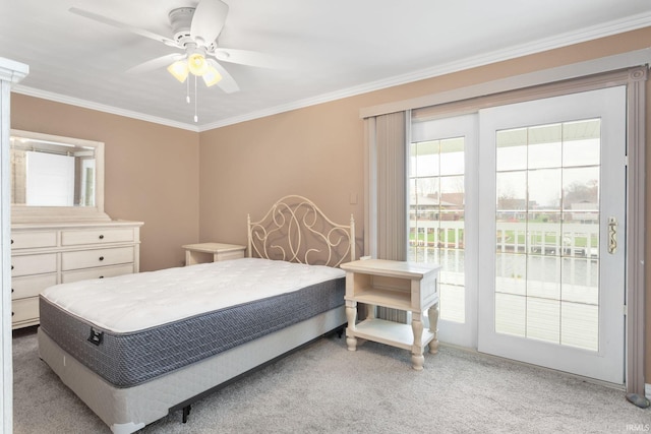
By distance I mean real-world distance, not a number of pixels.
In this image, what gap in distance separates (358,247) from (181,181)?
2826 mm

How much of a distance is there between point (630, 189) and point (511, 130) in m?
0.84

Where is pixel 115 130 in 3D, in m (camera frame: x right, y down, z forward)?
(-2.52, -1.04, 3.98)

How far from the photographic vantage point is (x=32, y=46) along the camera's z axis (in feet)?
8.08

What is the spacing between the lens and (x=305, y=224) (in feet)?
12.4

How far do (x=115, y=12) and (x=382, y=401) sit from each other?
2924 millimetres

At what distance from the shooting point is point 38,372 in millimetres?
2367

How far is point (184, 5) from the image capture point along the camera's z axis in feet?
6.47

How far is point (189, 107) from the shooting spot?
3.96 metres

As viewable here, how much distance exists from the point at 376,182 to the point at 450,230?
799 millimetres

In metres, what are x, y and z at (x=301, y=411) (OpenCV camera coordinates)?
(-0.14, 1.15, 1.95)

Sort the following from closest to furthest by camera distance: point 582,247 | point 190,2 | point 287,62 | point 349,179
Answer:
point 190,2
point 582,247
point 287,62
point 349,179

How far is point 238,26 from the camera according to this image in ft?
7.24

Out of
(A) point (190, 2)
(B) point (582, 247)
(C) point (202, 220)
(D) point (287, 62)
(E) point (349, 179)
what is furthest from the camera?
(C) point (202, 220)

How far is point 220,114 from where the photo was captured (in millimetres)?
4246

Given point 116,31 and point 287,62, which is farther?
point 287,62

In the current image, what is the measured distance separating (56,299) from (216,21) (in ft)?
6.51

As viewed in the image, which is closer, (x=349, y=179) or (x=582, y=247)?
(x=582, y=247)

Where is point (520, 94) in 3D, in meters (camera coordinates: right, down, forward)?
(1.48, -0.93, 2.51)

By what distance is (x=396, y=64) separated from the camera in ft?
9.25

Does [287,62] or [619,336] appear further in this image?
[287,62]

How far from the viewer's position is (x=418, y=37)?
93.5 inches

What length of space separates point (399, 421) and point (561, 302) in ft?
4.94
